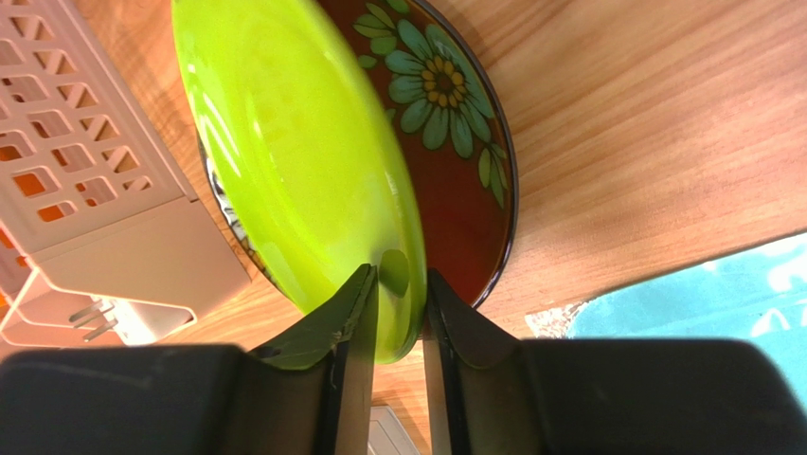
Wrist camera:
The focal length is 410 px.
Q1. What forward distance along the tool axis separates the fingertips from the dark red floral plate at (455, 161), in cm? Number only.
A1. 2.5

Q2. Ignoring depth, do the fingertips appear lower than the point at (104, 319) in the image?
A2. no

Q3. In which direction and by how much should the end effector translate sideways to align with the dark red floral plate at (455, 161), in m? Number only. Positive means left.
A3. -0.020

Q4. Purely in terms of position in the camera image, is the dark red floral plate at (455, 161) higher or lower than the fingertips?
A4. higher

